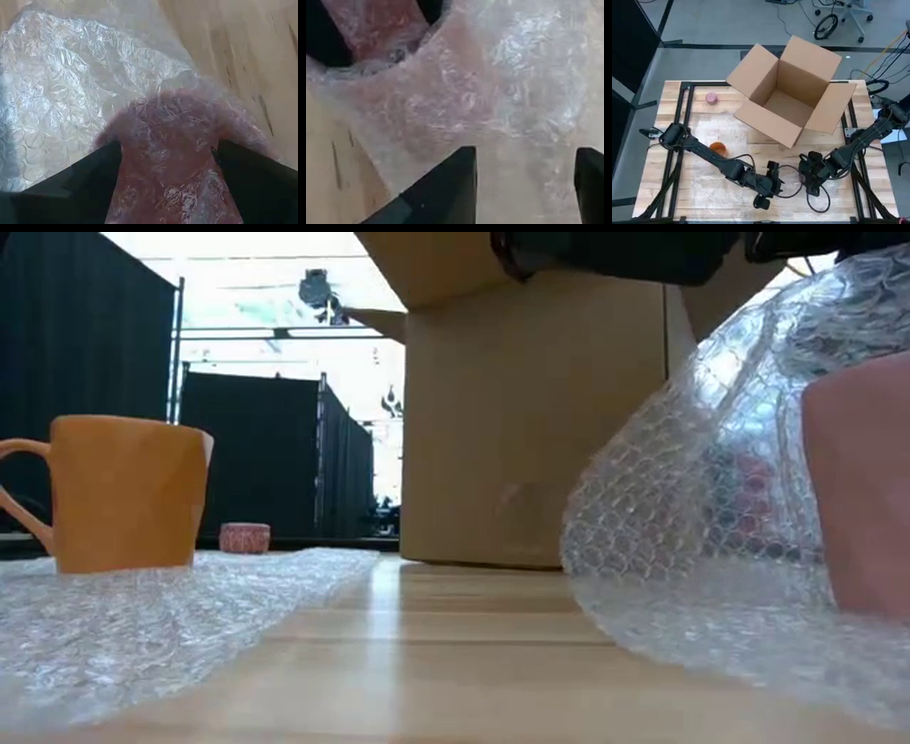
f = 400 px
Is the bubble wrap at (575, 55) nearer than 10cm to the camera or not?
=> Nope.
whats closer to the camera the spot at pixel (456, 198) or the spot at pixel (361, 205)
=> The spot at pixel (456, 198).
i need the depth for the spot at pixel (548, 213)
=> 24.0cm.
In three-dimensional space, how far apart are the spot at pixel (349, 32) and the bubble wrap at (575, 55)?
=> 15.2cm.
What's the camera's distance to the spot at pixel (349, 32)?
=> 23.4cm.
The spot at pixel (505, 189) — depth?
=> 25.2cm.
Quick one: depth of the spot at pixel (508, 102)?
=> 27.0cm.
